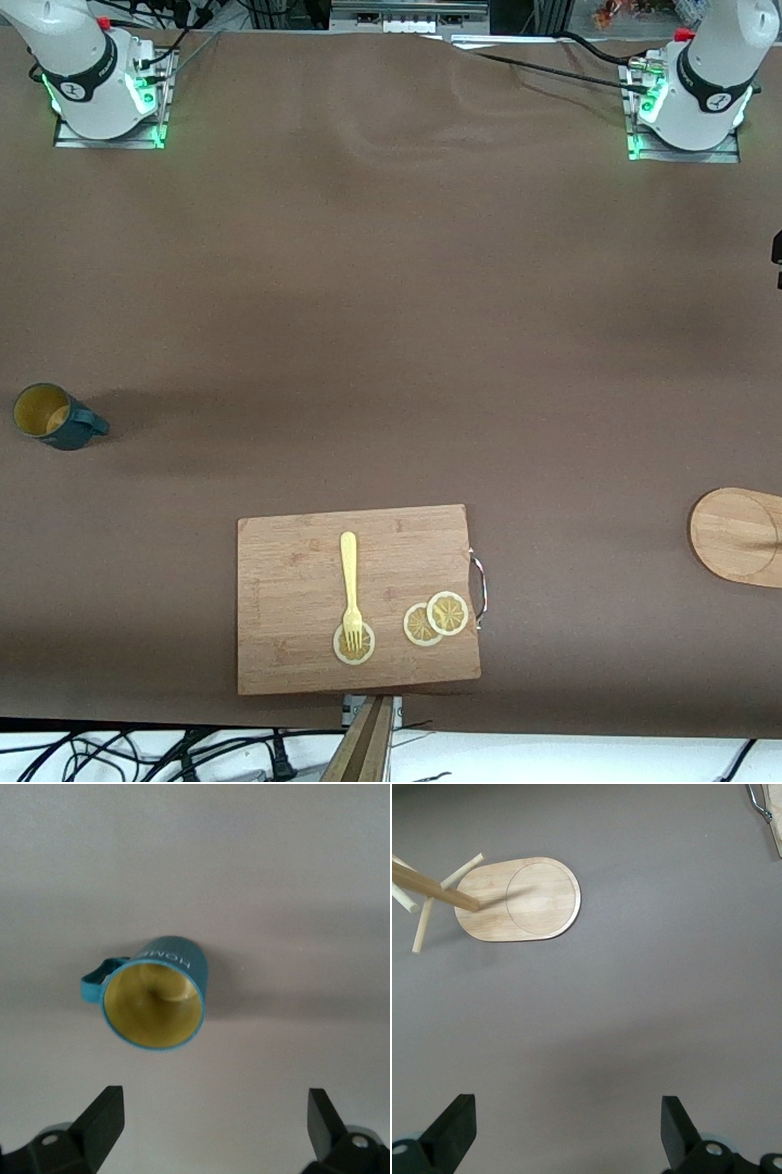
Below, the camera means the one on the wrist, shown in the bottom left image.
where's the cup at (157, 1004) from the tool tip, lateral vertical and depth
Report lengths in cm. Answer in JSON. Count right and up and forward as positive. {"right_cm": -7.6, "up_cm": 1.3, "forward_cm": 18.0}
